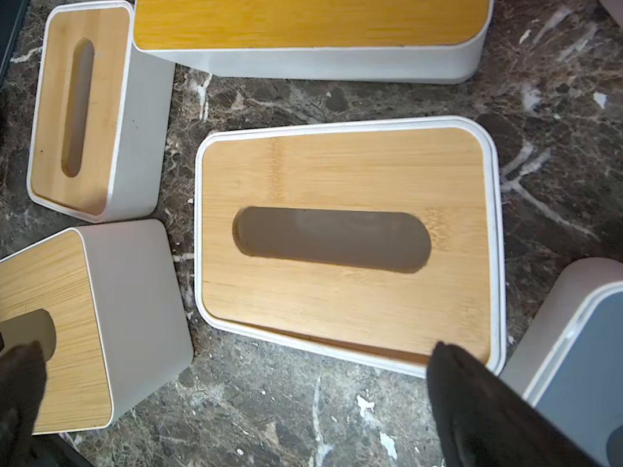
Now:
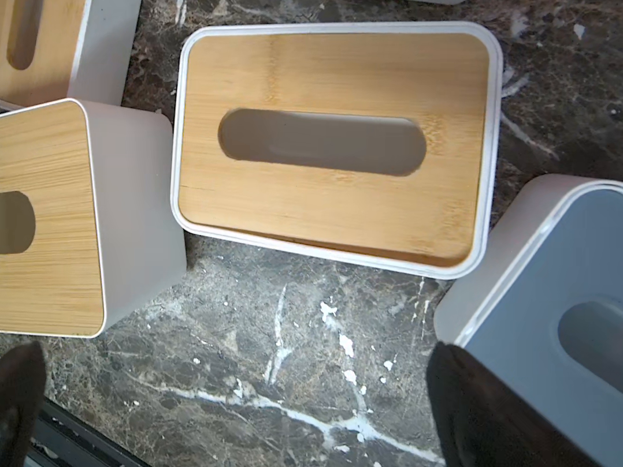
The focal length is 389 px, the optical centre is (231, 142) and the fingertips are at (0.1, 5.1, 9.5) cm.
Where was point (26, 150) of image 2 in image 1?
[46, 273]
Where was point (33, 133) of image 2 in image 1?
[49, 259]
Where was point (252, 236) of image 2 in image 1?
[273, 333]
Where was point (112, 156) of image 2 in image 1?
[111, 269]
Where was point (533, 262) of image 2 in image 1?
[561, 371]
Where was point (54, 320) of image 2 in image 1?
[77, 415]
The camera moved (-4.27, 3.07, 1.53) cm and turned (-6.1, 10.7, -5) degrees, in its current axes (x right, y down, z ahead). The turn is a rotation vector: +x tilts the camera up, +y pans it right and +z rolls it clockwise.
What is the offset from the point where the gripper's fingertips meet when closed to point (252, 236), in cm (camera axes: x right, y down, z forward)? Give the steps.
In image 1: (273, 333)
Lens distortion: small
Without the rotation = (273, 333) rotated by (6.1, -10.7, 5) degrees = (186, 284)
Parallax in x = 186 - 252 = -66 px
Pixels from centre = 186 - 231 = -45 px
Depth = (focal length * move right - pixels from centre * move ahead) / parallax = (389 * (-4.27) - (-45) * 1.53) / (-66) = (-1661.03 - (-68.85)) / (-66) = -1592.18 / (-66) = 24.1 cm
Right of the camera: about 1.3 cm
Down from the camera: about 5.5 cm
From the fingertips = (right, down, depth) - fingertips = (1.3, 5.5, 24.1) - (0.1, 5.1, 9.5) = (1.2, 0.4, 14.6) cm
Between the fingers? no
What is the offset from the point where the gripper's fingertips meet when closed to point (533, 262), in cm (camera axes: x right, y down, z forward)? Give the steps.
In image 1: (561, 371)
Lens distortion: small
Without the rotation = (561, 371) rotated by (6.1, -10.7, 5) degrees = (424, 316)
Parallax in x = 424 - 533 = -109 px
Pixels from centre = 424 - 231 = 193 px
Depth = (focal length * move right - pixels from centre * move ahead) / parallax = (389 * (-4.27) - 193 * 1.53) / (-109) = (-1661.03 - 295.29) / (-109) = -1956.32 / (-109) = 17.9 cm
Right of the camera: about 13.9 cm
Down from the camera: about 5.2 cm
From the fingertips = (right, down, depth) - fingertips = (13.9, 5.2, 17.9) - (0.1, 5.1, 9.5) = (13.8, 0.1, 8.4) cm
Between the fingers? no
